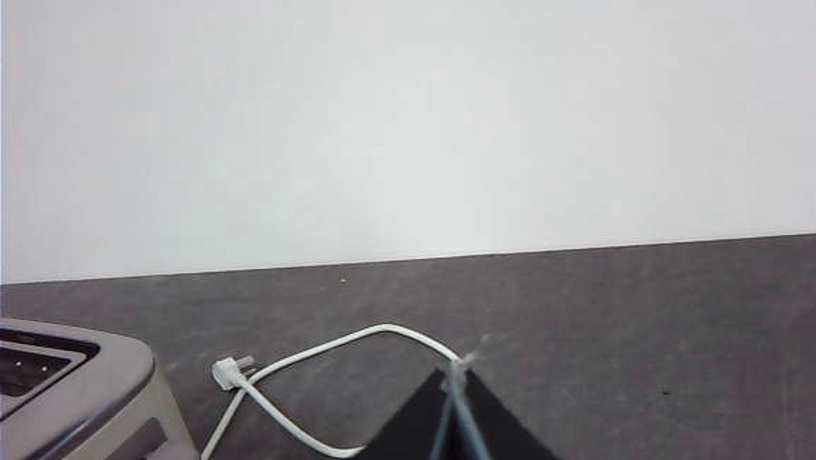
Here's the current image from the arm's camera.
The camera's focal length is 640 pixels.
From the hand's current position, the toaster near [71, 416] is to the left.
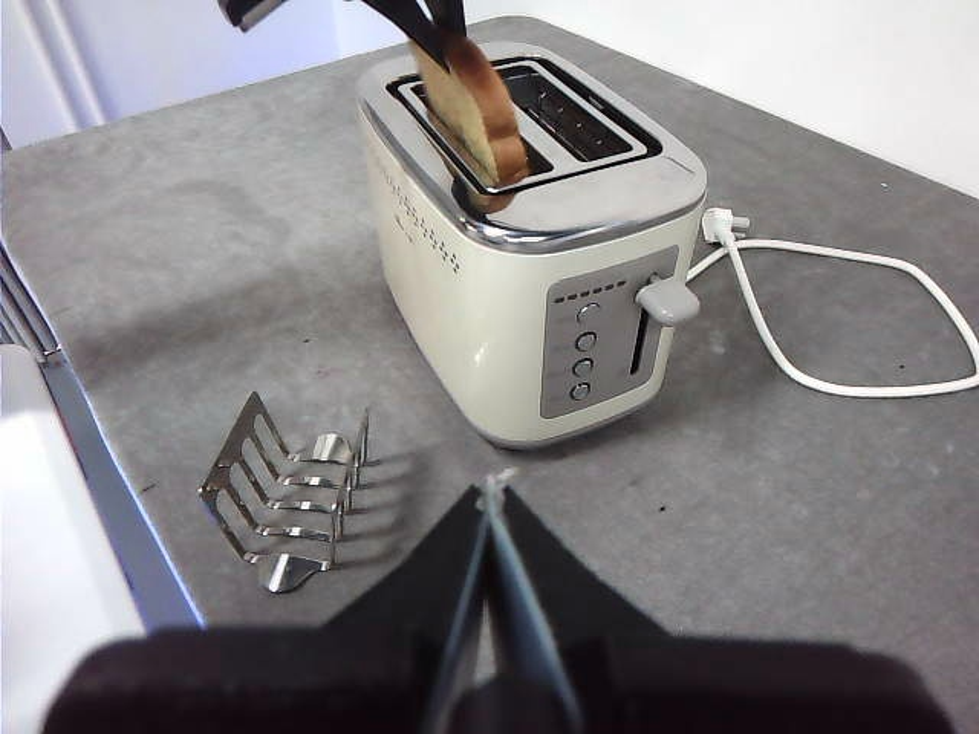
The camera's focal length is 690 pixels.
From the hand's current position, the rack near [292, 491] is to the left.
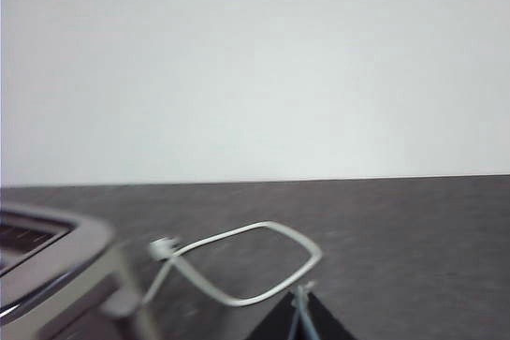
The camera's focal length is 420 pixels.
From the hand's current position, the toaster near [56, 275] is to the left.
